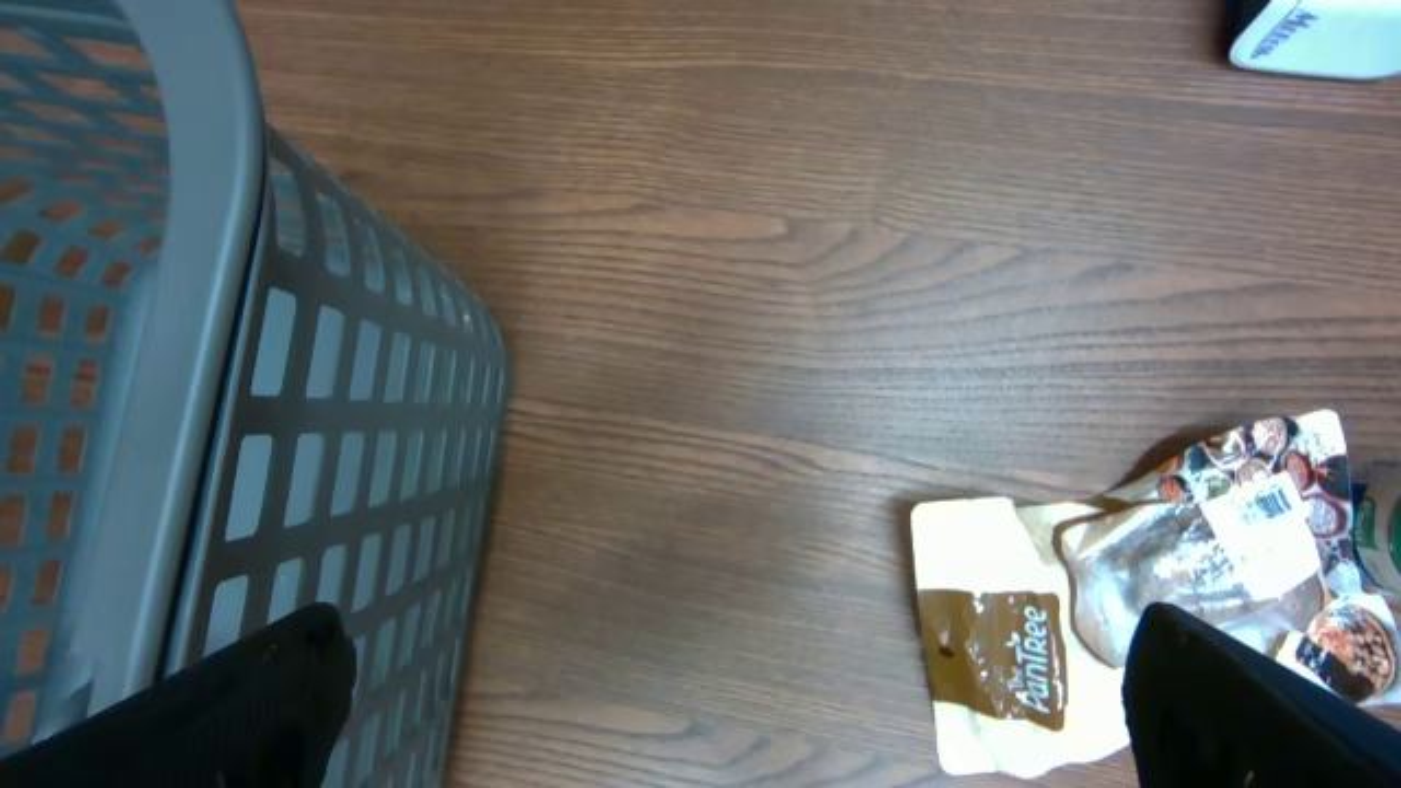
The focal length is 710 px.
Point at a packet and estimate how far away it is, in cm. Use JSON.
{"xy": [1213, 537], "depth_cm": 33.4}
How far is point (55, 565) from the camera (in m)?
0.396
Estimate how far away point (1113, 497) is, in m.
0.370
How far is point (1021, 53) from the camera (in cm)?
39.2
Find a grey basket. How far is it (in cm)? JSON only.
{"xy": [255, 357], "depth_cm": 16.1}
